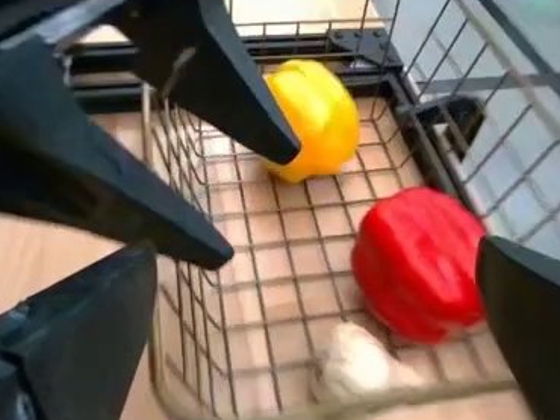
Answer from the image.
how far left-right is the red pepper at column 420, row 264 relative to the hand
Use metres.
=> right: 0.074 metres
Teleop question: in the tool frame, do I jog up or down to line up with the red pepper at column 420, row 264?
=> down
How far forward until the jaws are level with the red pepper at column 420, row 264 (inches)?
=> 5.7 inches
